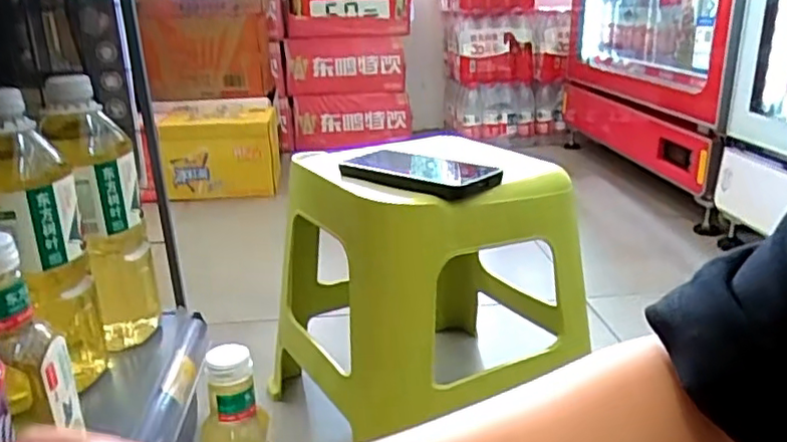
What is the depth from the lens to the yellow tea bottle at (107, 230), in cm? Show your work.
Edges: (64, 74), (147, 340)
True size across the line of sight ≈ 28.1 cm
Size in the image = √((147 − 64)² + (340 − 74)²) = 279 px
Focal length ≈ 650 px
Distance = focal length × true size ÷ size in the image = 650 × 28.1 ÷ 279 = 65.5 cm
